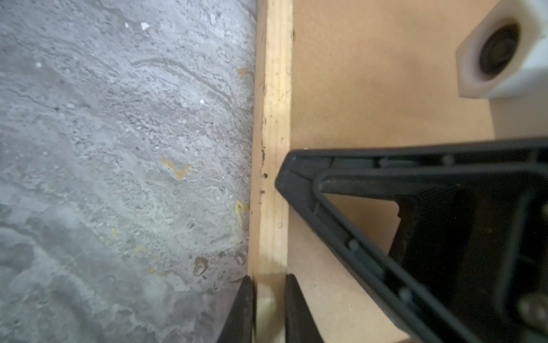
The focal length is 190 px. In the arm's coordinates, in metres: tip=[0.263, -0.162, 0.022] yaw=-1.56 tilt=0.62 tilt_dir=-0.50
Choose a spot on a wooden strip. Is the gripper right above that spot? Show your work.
Wooden strip: at (267, 267)
Spot straight below the gripper: (267, 287)
Error right in the image ≈ -0.005 m
Error up in the image ≈ 0.014 m
Image right, in the arm's axes = (cos(yaw), sin(yaw)) = (cos(-1.56), sin(-1.56)) = (0.011, -1.000)
Image up, in the arm's axes = (-sin(yaw), cos(yaw)) = (1.000, 0.011)
Move = error right × image right + error up × image up = -0.005 × (0.011, -1.000) + 0.014 × (1.000, 0.011) = (0.014, 0.005) m
Target = tip + move = (0.263, -0.162) + (0.014, 0.005) = (0.277, -0.157) m
Distance to move = √(0.014² + 0.005²) = 0.015 m
Lined up (within 0.02 m)? 0.015 < 0.02, so yes
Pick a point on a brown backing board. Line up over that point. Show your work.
Brown backing board: at (375, 94)
Spot straight below the gripper: (267, 287)
Error right in the image ≈ 0.074 m
Error up in the image ≈ 0.100 m
Image right, in the arm's axes = (cos(yaw), sin(yaw)) = (cos(-1.56), sin(-1.56)) = (0.011, -1.000)
Image up, in the arm's axes = (-sin(yaw), cos(yaw)) = (1.000, 0.011)
Move = error right × image right + error up × image up = 0.074 × (0.011, -1.000) + 0.100 × (1.000, 0.011) = (0.101, -0.073) m
Target = tip + move = (0.263, -0.162) + (0.101, -0.073) = (0.364, -0.235) m
Distance to move = √(0.101² + (-0.073)²) = 0.125 m
Lined up before the move (within 0.02 m)? 0.125 ≥ 0.02, so no
